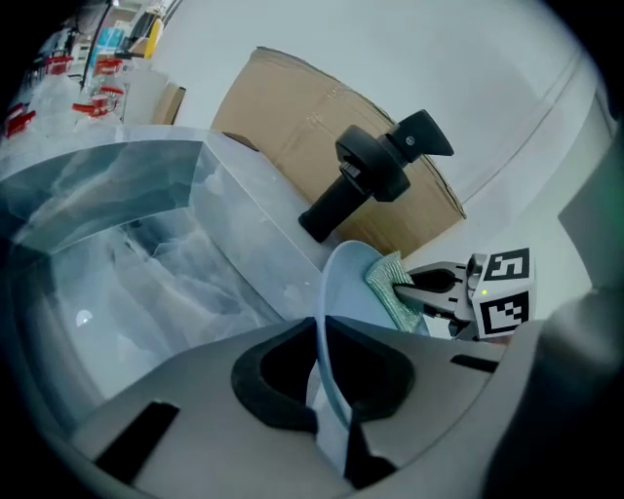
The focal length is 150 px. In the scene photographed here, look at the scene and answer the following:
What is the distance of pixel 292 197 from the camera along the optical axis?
0.766 ft

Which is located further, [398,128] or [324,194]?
[324,194]

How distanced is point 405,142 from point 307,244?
15.7cm

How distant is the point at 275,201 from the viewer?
0.627 feet

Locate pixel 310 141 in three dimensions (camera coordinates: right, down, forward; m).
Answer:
(-0.007, -0.198, 0.242)

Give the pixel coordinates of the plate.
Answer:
(346, 283)

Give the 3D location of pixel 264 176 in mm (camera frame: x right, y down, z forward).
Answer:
(-78, -110, 212)

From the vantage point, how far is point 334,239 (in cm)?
24.8

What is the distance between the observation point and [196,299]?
16.6cm

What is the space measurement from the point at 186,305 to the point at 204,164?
8.02 inches

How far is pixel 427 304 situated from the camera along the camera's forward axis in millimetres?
160

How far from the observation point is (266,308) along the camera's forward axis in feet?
0.756

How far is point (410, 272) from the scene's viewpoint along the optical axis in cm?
22.3

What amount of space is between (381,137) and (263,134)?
26.5cm

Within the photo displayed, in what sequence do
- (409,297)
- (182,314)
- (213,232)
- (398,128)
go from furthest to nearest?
(213,232) > (409,297) > (182,314) > (398,128)

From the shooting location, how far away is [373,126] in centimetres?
19.8

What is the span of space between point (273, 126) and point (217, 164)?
6.96 inches
